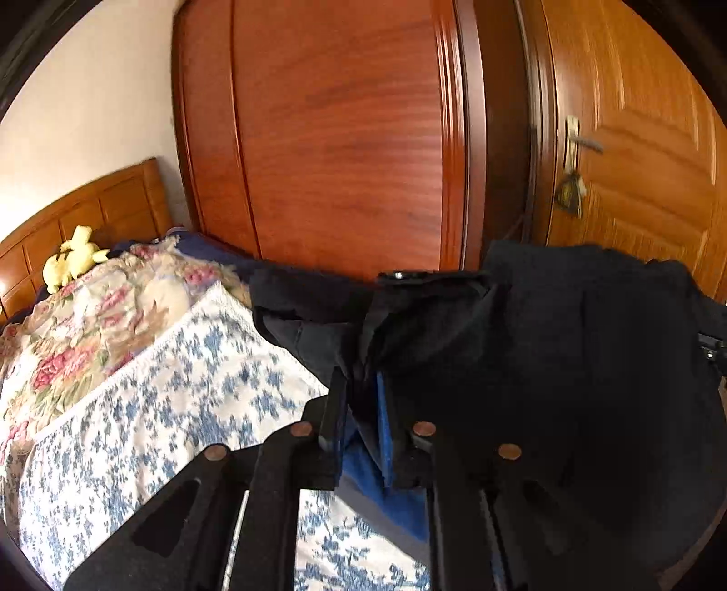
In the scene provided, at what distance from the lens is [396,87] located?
0.359 meters

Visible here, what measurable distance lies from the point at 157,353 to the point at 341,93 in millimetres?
659

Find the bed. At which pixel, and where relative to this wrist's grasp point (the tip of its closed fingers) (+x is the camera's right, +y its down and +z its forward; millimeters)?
(150, 400), offset (-392, 149, 256)

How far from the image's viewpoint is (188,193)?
1189mm

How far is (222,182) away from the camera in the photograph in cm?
91.3

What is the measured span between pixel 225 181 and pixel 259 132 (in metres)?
0.346

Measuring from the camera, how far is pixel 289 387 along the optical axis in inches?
15.59

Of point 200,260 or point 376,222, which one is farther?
point 200,260

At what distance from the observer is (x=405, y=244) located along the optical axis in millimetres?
510

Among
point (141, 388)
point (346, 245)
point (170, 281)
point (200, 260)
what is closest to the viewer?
point (141, 388)

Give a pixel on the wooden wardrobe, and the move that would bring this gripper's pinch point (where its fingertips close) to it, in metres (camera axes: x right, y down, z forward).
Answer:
[336, 137], offset (-0.048, -0.365, 0.358)

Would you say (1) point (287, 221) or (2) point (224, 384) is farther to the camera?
(1) point (287, 221)

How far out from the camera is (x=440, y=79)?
30.5cm

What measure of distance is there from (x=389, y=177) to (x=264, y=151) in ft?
1.371

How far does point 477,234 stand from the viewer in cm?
39.8

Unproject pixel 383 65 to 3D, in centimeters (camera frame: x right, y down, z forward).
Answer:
(3.7, -40.2, 34.6)

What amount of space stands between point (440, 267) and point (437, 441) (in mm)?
433

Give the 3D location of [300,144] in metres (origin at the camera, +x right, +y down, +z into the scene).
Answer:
(-0.140, -0.362, 0.560)

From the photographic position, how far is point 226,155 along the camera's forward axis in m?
0.813
